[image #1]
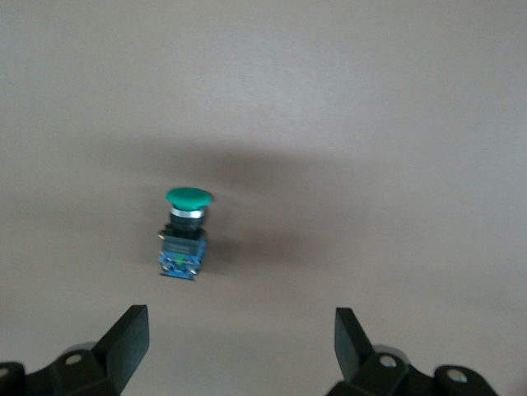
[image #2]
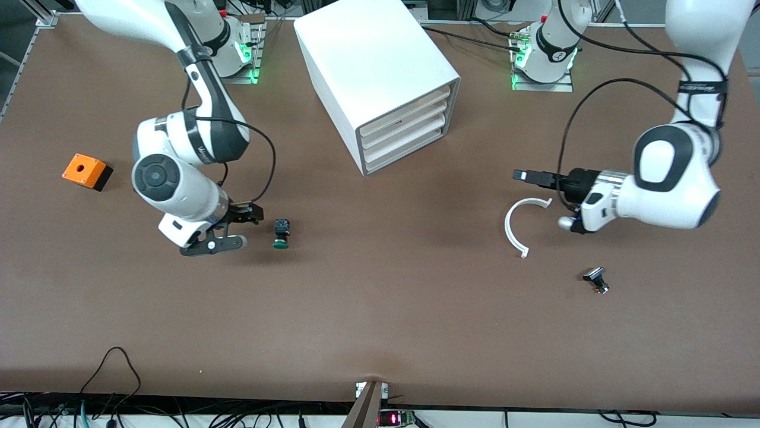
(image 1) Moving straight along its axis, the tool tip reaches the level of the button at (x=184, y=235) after one hundred twenty-two millimetres.
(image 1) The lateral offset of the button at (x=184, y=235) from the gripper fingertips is sixty millimetres left.
